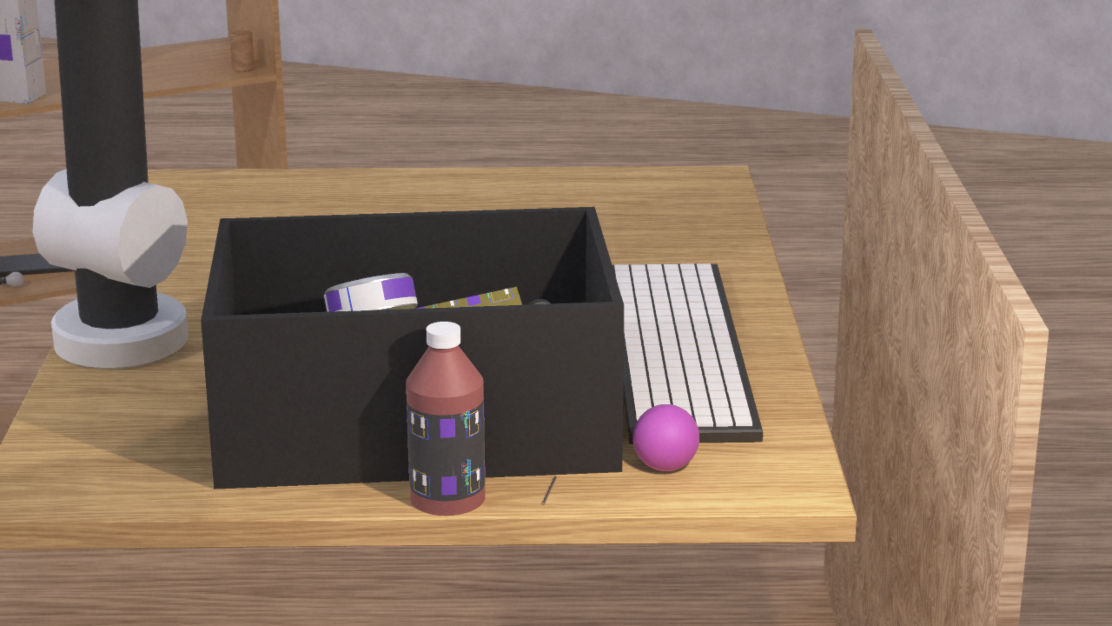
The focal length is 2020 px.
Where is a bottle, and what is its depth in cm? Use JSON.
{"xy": [446, 427], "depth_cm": 179.0}
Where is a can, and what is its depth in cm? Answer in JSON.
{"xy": [373, 294], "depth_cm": 187.9}
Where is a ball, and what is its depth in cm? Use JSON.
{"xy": [665, 437], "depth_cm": 186.7}
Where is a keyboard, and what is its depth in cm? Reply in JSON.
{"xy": [685, 350], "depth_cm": 211.5}
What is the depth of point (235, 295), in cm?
206.7
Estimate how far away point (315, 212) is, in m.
2.547
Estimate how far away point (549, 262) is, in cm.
208.2
